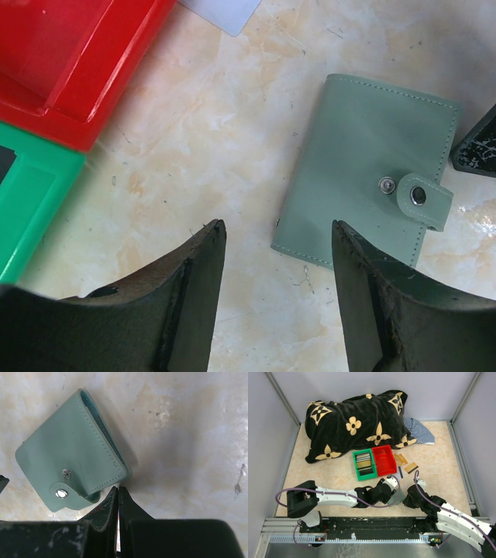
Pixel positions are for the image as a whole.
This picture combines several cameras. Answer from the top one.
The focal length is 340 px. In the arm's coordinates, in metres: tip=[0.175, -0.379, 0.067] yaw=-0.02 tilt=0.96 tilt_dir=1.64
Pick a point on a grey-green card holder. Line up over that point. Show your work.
Grey-green card holder: at (366, 167)
Spot straight below the gripper: (285, 226)
Error right in the image: about 0.043 m
Error up in the image: about 0.032 m
Image right, in the arm's axes = (cos(yaw), sin(yaw)) = (cos(-0.02), sin(-0.02)) = (1.000, -0.020)
Image up, in the arm's axes = (-sin(yaw), cos(yaw)) = (0.020, 1.000)
Move = error right * image right + error up * image up = 0.043 * (1.000, -0.020) + 0.032 * (0.020, 1.000) = (0.044, 0.031) m
Target = tip + move = (0.175, -0.379) + (0.044, 0.031) = (0.219, -0.348) m
Length of the move = sqrt(0.044^2 + 0.031^2) = 0.054 m
Lined up already (within 0.02 m)? 0.054 >= 0.02, so no
